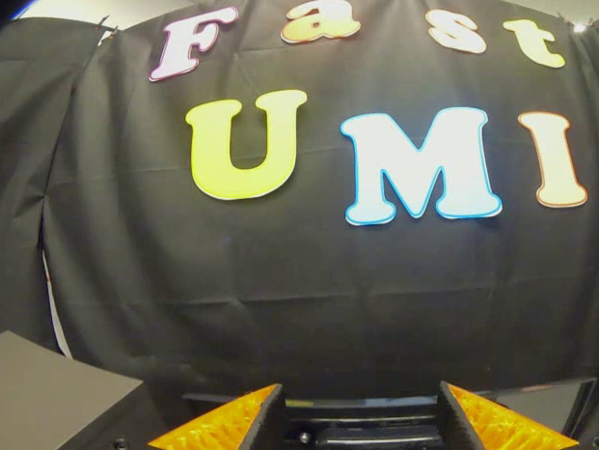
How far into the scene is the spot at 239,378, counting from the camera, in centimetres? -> 72.6 cm
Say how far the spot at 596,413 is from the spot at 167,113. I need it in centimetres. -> 162.4 cm
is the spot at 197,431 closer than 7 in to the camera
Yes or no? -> yes
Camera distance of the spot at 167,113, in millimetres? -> 789 mm
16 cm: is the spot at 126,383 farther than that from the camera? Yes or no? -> yes
